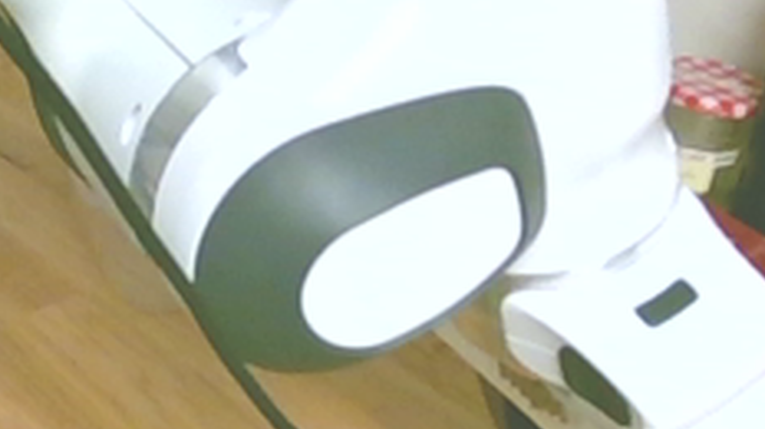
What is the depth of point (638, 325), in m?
0.419
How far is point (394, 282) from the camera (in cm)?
36.3
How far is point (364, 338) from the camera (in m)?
0.372
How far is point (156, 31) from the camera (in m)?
0.401
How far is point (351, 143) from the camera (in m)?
0.344
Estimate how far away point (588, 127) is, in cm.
37.9
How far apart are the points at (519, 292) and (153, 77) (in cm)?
13.9
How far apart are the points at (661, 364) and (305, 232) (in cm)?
13.7
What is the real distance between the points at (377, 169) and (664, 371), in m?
0.128
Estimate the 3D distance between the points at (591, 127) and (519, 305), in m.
0.072
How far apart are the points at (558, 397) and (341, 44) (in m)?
0.201
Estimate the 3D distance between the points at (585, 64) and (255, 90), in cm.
9.3
